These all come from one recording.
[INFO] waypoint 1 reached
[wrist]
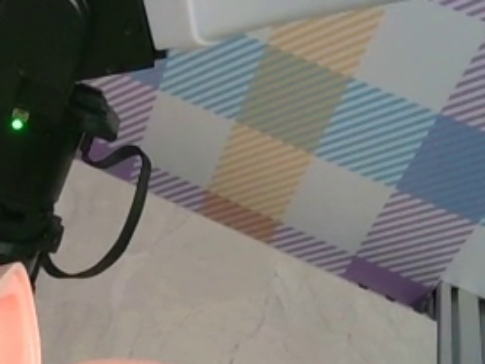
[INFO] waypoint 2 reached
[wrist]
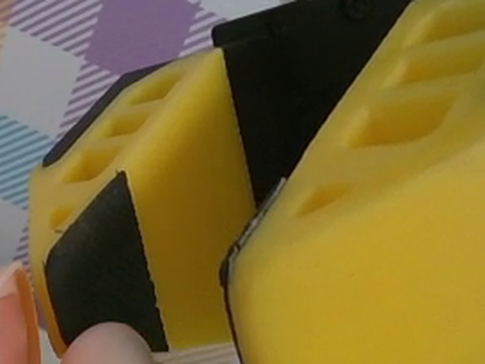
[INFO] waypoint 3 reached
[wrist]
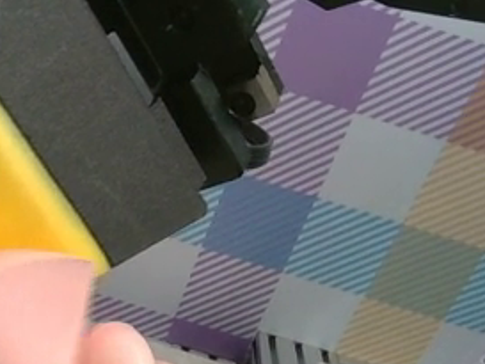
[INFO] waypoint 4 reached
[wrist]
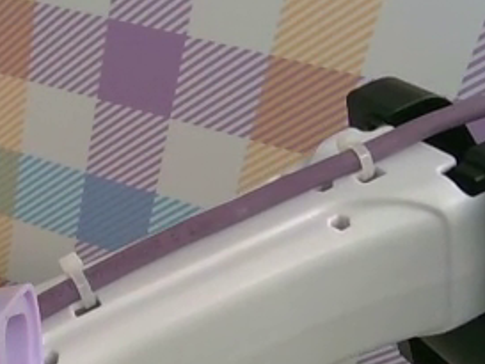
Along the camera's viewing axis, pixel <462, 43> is 68.6 cm out.
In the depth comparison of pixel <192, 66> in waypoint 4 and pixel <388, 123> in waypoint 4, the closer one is pixel <388, 123> in waypoint 4.
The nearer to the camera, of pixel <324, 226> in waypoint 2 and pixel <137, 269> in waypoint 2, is pixel <324, 226> in waypoint 2.
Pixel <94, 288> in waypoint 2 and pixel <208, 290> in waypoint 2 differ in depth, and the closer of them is pixel <94, 288> in waypoint 2.
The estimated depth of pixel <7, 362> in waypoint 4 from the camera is 7.5 cm.
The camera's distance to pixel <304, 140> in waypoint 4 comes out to 74.1 cm.
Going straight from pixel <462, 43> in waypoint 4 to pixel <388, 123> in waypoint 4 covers 46.9 cm.
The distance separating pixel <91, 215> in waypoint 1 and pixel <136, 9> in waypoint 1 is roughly 41.6 cm.
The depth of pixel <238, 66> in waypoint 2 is 13.6 cm.
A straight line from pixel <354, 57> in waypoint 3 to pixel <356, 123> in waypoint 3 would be 6.0 cm long.
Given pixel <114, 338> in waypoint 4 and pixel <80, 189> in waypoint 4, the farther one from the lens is pixel <80, 189> in waypoint 4.
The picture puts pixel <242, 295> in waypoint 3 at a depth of 74.0 cm.
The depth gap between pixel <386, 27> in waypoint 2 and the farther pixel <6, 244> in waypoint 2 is 61.1 cm.
